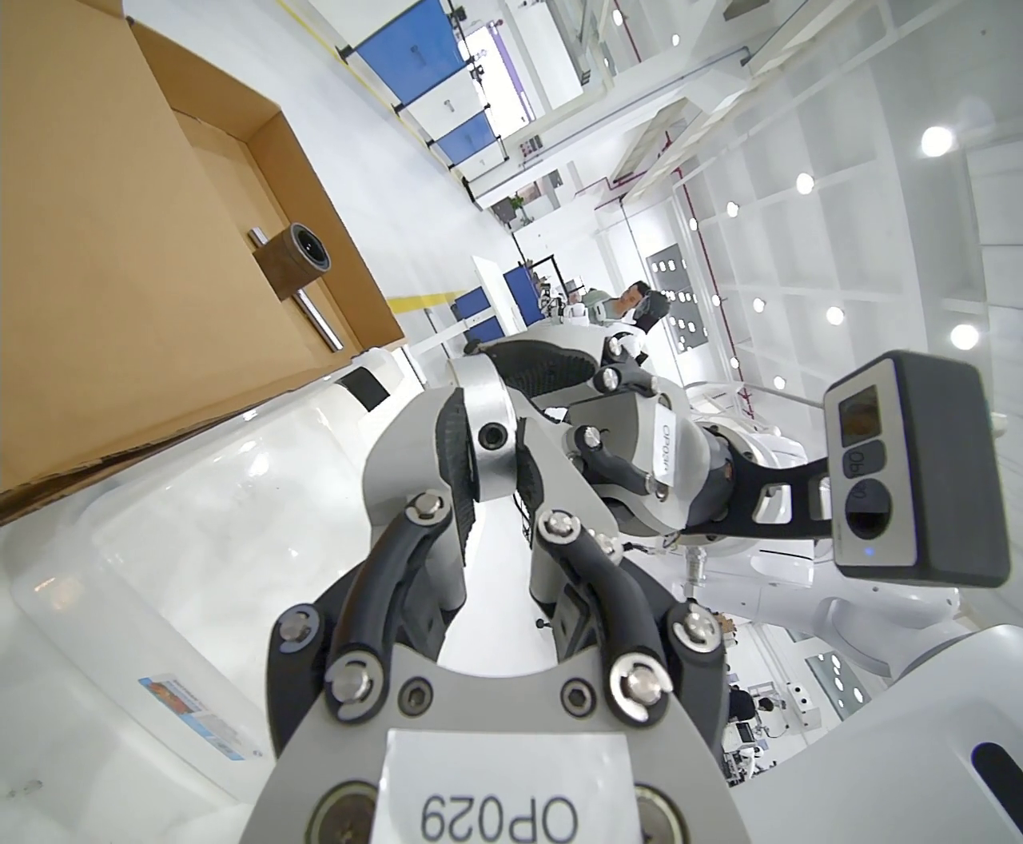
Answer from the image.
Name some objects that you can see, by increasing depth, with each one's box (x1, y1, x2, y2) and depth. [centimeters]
- brown metal cylinder: [253, 223, 331, 301]; 35.5 cm
- silver metal rod: [293, 290, 344, 352]; 43.7 cm
- blue storage cabinet: [504, 266, 544, 325]; 292.4 cm

